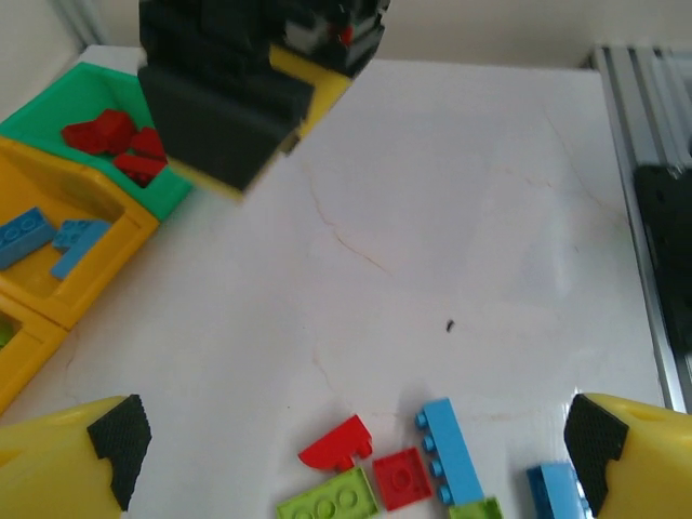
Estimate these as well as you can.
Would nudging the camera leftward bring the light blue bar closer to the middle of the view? no
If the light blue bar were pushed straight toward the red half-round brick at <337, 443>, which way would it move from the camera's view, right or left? left
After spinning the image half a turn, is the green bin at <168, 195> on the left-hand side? no
